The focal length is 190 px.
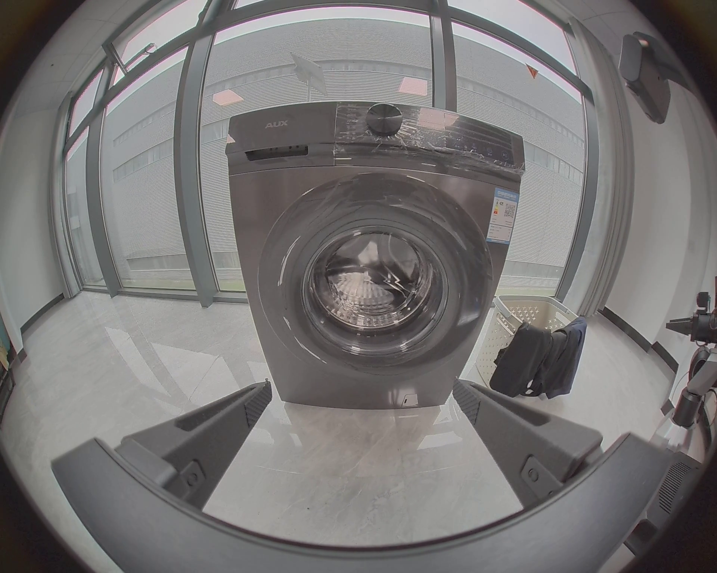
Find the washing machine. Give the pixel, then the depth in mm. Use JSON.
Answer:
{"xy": [372, 254], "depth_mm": 386}

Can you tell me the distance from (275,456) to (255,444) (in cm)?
8.0

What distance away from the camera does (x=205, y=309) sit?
1.13 metres

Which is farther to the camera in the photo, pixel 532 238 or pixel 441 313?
pixel 532 238

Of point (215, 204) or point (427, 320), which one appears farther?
point (215, 204)

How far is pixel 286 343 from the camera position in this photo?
432 mm

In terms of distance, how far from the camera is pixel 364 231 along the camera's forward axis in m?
0.35

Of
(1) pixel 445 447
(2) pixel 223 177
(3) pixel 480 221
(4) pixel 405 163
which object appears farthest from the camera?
(2) pixel 223 177

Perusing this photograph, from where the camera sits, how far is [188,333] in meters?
0.89

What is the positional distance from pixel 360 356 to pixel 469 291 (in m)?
0.30

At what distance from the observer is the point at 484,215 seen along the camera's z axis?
326mm

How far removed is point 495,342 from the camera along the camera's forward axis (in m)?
0.64

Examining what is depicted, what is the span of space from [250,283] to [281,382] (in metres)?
0.34

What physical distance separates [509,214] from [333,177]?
1.170 feet

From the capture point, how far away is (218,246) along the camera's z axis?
1.12m

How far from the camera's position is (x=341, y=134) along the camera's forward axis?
0.27 meters

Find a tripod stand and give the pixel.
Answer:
(695, 359)

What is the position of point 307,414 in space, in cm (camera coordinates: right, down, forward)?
(-17.3, 44.2, 58.7)

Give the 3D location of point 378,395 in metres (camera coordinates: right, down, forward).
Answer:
(0.066, 0.347, 0.565)
